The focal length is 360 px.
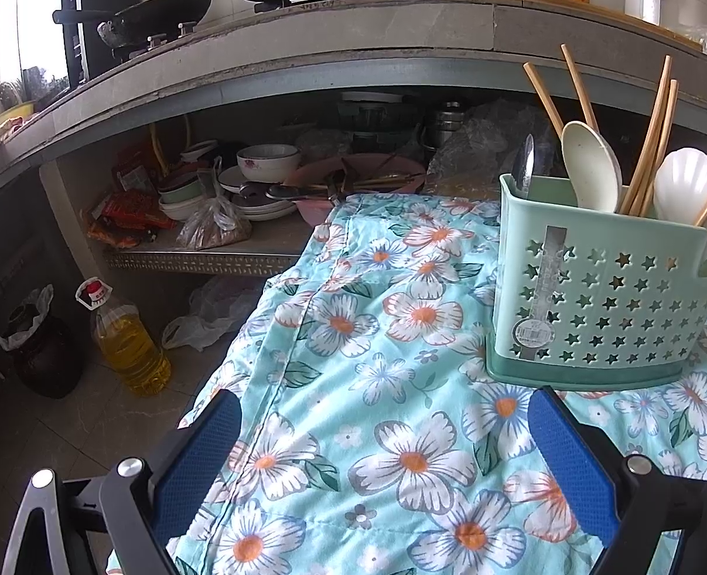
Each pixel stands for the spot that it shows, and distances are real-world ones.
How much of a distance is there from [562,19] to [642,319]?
0.322 meters

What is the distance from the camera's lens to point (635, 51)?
0.241 meters

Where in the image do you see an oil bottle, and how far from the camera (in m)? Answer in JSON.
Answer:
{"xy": [129, 342], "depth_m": 0.795}

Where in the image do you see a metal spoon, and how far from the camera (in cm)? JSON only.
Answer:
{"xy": [526, 166], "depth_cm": 18.1}

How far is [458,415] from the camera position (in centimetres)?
22.5

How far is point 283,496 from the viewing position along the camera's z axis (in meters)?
0.198

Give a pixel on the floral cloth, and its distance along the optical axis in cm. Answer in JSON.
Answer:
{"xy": [384, 465], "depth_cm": 20.7}

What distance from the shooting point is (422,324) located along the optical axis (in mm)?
294

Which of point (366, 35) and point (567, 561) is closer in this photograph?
point (567, 561)

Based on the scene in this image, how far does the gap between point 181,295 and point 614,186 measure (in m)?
1.205

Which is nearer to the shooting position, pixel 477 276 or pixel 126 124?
pixel 477 276

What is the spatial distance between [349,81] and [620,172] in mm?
366

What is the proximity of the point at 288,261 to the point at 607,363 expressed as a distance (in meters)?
0.565

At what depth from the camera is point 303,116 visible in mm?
862

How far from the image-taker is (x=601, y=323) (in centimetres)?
19.3

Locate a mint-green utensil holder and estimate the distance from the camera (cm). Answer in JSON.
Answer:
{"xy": [601, 295], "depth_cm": 18.2}

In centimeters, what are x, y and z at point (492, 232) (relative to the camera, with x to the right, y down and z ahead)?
(15.8, -6.3, 38.7)

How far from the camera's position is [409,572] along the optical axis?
5.98 inches

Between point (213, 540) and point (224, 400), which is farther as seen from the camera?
point (213, 540)

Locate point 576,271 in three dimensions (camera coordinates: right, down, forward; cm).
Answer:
(13.0, -1.0, 18.1)

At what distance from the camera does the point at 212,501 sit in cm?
19.9
